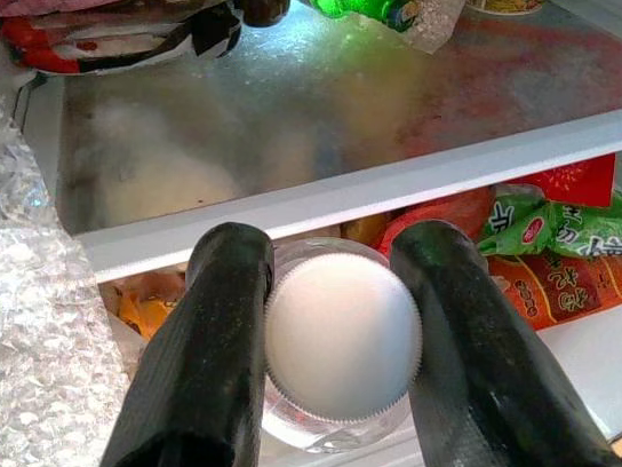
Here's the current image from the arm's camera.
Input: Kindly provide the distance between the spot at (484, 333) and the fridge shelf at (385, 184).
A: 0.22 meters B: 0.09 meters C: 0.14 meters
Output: A: 0.22 meters
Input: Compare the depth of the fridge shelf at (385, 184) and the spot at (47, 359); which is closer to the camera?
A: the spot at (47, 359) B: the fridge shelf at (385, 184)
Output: A: the spot at (47, 359)
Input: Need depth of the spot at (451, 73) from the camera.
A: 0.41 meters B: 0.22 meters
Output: A: 0.41 meters
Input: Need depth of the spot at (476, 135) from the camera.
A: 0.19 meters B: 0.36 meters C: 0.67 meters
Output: B: 0.36 meters
